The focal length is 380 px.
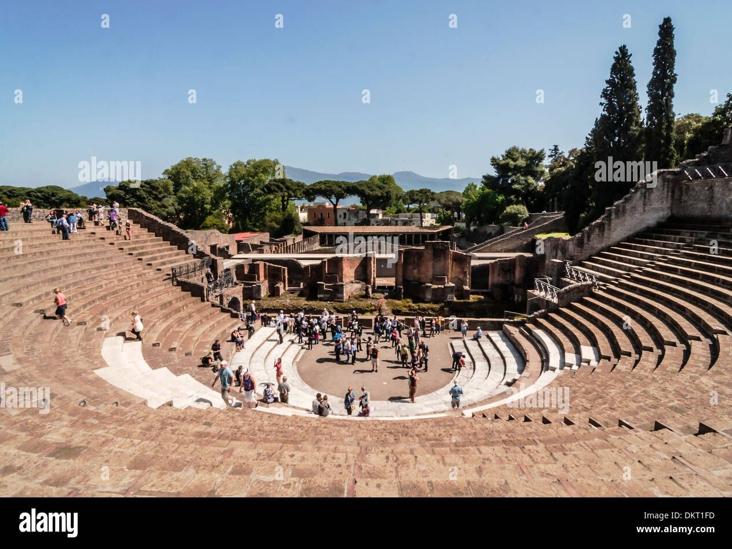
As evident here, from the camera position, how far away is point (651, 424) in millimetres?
6423

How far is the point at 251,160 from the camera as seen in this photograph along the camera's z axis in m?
55.9

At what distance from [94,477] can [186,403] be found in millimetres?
5231

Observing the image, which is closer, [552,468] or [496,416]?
[552,468]

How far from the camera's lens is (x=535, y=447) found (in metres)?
5.67

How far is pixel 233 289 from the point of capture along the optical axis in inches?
812

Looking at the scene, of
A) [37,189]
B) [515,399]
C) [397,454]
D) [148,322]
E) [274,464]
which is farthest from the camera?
[37,189]

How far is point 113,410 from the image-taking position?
21.6 ft

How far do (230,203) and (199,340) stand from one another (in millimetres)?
44776

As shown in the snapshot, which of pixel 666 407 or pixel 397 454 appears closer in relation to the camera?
pixel 397 454

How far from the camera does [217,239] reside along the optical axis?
96.7ft

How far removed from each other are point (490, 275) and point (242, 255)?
60.2 feet

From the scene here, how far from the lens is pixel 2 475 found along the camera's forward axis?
4.02 m

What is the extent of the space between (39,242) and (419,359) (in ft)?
51.8

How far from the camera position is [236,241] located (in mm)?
36715

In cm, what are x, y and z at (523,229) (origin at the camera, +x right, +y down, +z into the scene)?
(1417, -408, 3388)

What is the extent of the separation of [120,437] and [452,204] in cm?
7117

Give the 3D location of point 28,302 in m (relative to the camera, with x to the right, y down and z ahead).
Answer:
(-9.66, 0.80, 10.76)

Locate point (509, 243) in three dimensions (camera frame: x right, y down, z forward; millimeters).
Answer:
(12232, -2664, 31958)

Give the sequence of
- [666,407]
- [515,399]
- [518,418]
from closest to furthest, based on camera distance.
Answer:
[666,407] → [518,418] → [515,399]

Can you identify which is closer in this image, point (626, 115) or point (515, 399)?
point (515, 399)

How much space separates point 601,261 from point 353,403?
49.1ft

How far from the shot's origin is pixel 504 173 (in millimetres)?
45152
